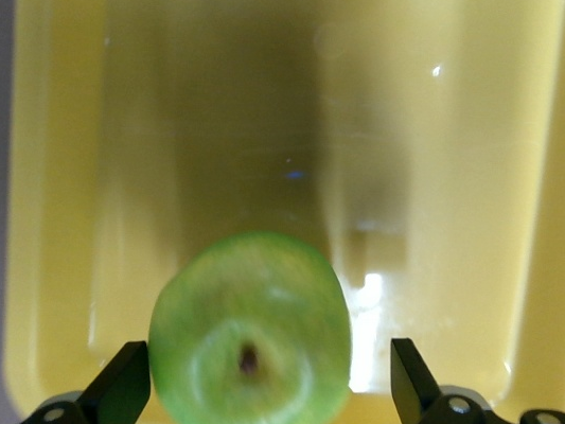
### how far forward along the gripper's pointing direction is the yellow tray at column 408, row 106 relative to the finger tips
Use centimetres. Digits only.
4.0

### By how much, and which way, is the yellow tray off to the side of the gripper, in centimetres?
6.4 right

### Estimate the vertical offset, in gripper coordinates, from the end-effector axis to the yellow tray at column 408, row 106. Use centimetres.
9.9 up

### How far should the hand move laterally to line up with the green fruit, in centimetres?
0.4 left

